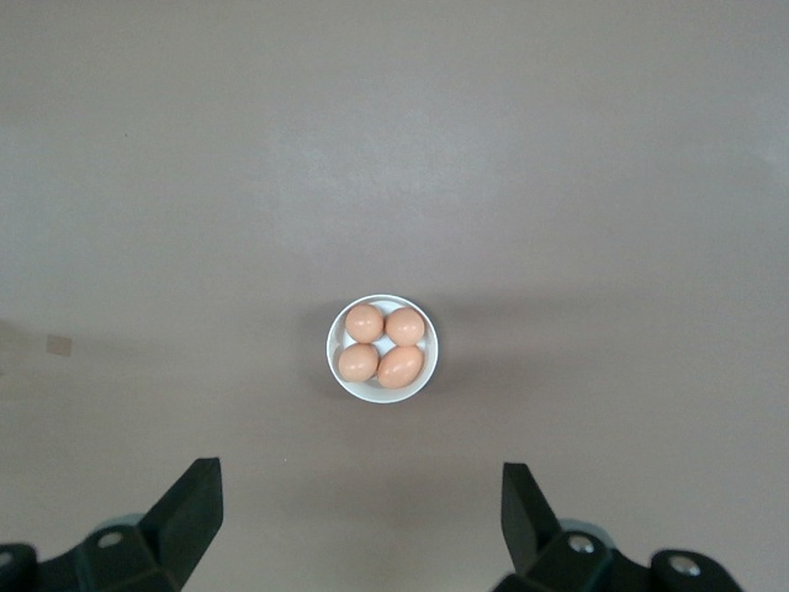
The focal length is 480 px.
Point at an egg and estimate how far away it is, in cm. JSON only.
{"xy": [401, 364], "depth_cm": 50.6}
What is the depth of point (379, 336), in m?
0.515
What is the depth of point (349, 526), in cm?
58.9
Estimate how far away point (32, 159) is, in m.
0.534
